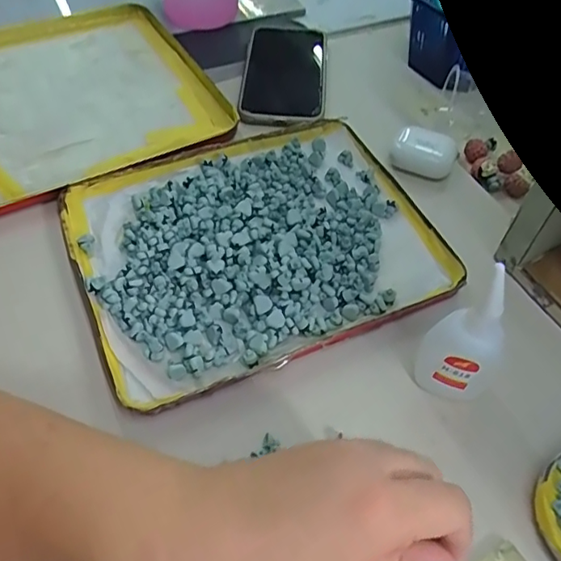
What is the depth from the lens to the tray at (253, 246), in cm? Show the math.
Edges: (98, 342), (436, 228)
Physical span across the view ≈ 26.1 cm
Span in pixels = √((436 - 98)² + (342 - 228)²) = 357 px
Focal length ≈ 540 px
Depth = focal length × physical span / span in pixels = 540 × 26.1 / 357 = 39.5 cm
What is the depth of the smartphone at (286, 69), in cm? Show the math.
Edges: (281, 27), (281, 126)
Physical span across the view ≈ 9.6 cm
Span in pixels = 126 - 27 = 99 px
Depth = focal length × physical span / span in pixels = 540 × 9.6 / 99 = 52.4 cm
